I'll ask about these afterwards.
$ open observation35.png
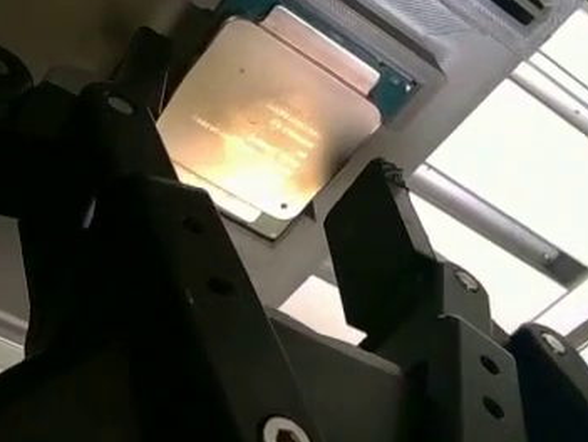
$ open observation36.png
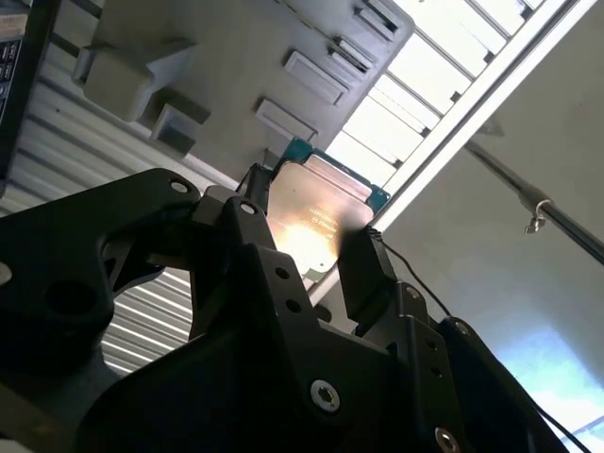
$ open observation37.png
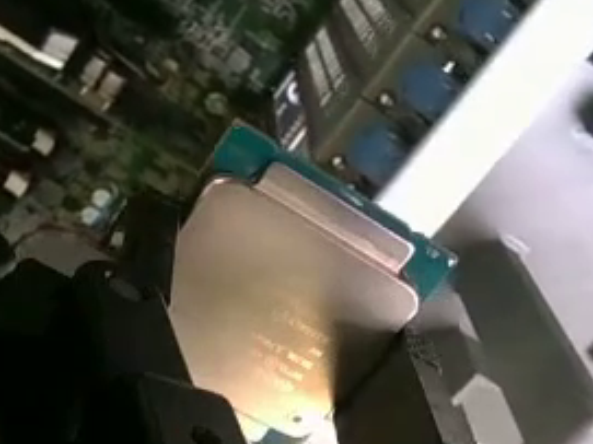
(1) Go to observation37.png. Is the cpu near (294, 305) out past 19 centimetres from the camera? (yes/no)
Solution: no
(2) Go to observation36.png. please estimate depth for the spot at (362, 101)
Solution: 34.0 centimetres
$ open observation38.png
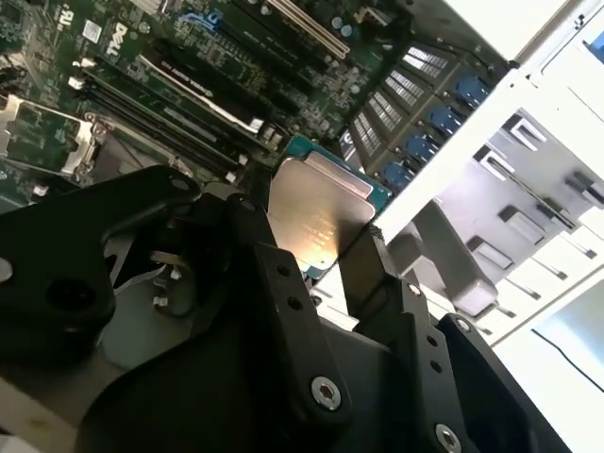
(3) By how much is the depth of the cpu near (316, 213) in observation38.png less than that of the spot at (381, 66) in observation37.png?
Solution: 8.1 centimetres
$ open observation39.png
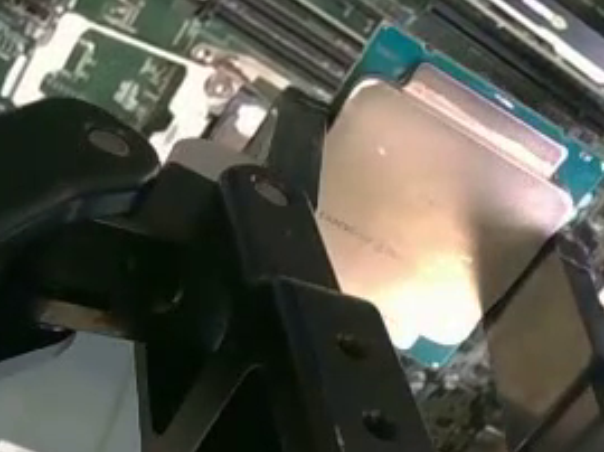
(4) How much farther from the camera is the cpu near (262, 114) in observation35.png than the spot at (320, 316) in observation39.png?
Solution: 5.4 centimetres
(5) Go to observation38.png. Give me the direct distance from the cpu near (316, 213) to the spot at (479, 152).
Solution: 26.6 centimetres
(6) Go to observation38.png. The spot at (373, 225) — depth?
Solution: 15.2 centimetres
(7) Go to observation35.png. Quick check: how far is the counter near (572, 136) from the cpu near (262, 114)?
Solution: 8.8 centimetres
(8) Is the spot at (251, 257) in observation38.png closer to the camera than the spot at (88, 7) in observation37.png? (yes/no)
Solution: yes
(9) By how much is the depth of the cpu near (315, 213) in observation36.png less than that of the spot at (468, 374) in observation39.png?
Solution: 27.5 centimetres
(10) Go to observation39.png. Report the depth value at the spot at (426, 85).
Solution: 13.5 centimetres
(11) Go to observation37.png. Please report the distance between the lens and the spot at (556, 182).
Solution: 38.1 centimetres
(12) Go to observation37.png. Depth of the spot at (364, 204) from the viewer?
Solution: 14.2 centimetres
